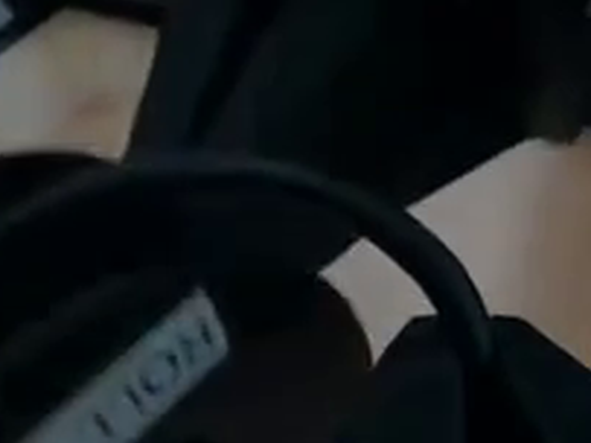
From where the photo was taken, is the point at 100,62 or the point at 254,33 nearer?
the point at 254,33

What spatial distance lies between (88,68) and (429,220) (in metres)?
0.233

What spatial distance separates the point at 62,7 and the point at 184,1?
1.652 feet

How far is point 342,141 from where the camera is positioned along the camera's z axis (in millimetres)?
136

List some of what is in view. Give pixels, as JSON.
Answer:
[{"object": "thin black cord", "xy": [420, 252]}]

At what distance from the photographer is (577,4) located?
0.129 m

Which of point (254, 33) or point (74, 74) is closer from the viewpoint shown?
point (254, 33)

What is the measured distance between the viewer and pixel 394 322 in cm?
40.5

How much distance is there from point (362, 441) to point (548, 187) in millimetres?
429

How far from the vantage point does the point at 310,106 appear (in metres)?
0.133

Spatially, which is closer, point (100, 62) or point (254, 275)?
point (254, 275)

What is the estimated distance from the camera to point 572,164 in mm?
499

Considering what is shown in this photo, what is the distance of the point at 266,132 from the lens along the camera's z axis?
5.36 inches

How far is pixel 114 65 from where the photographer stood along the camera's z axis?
0.572m

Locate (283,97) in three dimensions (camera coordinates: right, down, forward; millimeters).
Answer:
(-1, -18, 136)

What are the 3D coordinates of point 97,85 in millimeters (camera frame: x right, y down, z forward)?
(-112, -78, 553)

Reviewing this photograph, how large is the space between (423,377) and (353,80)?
0.191 ft

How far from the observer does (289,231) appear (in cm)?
13.2
